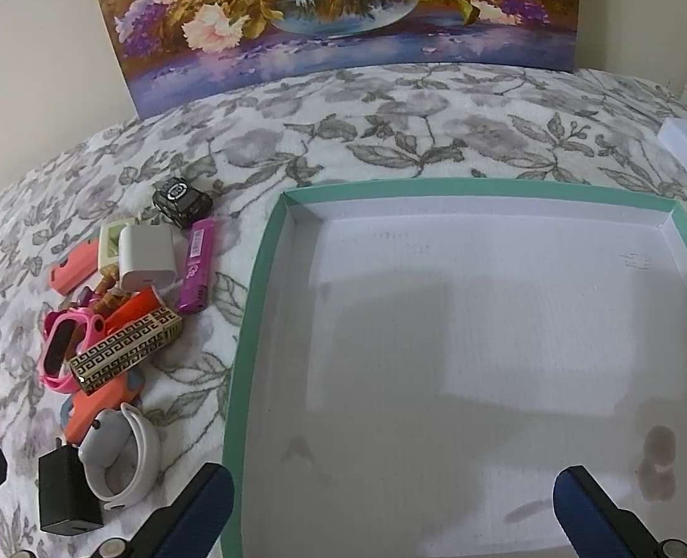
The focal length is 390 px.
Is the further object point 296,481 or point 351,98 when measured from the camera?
point 351,98

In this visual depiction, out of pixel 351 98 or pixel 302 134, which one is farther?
pixel 351 98

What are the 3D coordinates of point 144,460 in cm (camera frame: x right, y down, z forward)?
(-11.4, 9.3, 17.6)

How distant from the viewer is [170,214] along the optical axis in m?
0.300

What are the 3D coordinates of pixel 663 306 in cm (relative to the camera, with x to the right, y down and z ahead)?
(20.5, 0.7, 18.7)

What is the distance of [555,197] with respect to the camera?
23.0 cm

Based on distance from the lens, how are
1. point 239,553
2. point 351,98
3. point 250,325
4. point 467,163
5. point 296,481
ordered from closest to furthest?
point 239,553, point 296,481, point 250,325, point 467,163, point 351,98

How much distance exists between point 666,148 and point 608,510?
16.00 inches

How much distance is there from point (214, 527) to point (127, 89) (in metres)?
0.602

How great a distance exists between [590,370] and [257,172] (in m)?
0.295

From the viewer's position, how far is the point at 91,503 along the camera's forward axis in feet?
0.556

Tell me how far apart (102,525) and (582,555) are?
0.250m

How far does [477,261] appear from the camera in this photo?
22.8cm

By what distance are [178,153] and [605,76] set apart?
0.541 meters

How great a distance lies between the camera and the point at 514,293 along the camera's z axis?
210 mm

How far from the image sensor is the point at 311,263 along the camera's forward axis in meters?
0.249

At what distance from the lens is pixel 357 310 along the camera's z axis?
0.222 metres

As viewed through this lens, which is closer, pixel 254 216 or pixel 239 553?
pixel 239 553

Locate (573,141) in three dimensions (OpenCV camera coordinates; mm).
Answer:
(204, -138, 296)

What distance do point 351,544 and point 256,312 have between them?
0.131 meters

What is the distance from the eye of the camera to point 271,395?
0.201 meters

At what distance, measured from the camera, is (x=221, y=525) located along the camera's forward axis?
90mm

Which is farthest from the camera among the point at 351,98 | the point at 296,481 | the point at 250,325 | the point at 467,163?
the point at 351,98
